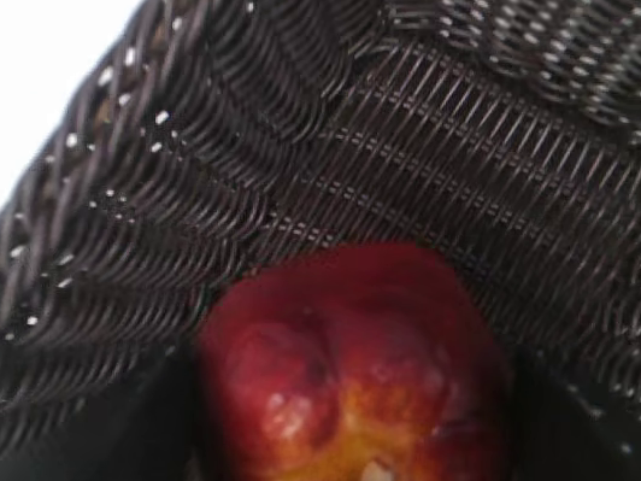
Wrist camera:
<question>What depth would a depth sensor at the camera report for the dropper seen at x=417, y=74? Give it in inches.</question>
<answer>No dropper in this image.</answer>
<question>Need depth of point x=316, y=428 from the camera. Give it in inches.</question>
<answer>3.9</answer>
